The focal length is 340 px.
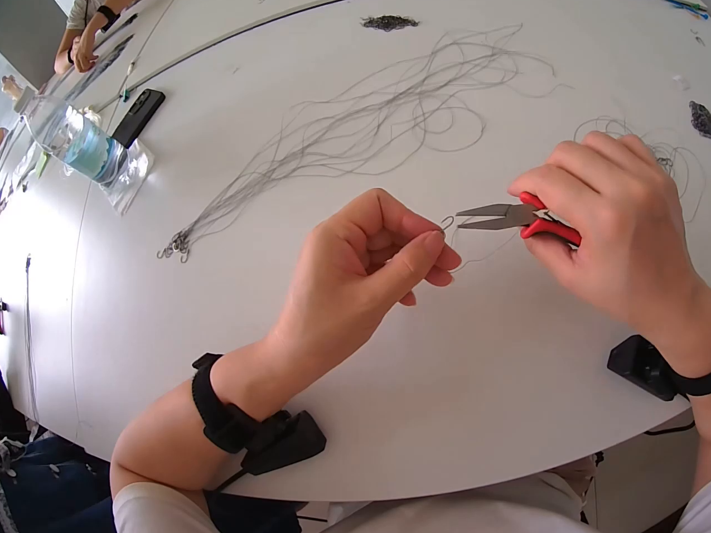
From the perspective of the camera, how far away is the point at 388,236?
216 millimetres

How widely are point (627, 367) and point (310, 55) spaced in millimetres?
461

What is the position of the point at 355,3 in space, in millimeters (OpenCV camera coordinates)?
(-19, -367, 379)

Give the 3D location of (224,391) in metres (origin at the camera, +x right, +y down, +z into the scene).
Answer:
(-0.086, 0.078, 0.195)

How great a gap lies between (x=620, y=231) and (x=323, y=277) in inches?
5.88

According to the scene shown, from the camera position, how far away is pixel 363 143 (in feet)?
1.016

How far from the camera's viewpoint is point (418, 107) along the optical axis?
1.009 ft

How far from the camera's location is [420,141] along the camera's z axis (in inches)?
11.72

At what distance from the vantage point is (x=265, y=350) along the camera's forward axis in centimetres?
19.2

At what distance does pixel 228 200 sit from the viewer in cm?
33.1

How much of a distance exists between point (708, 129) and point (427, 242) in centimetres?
40.0

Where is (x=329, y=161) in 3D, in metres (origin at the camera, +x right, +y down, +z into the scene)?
(-0.027, -0.098, 0.313)

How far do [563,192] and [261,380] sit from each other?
0.194m

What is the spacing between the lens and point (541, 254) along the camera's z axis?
0.174 metres

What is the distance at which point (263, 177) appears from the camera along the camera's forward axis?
328 mm

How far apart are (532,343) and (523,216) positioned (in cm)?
11.0

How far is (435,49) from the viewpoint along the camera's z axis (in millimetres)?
325

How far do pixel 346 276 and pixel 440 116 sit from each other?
0.677ft
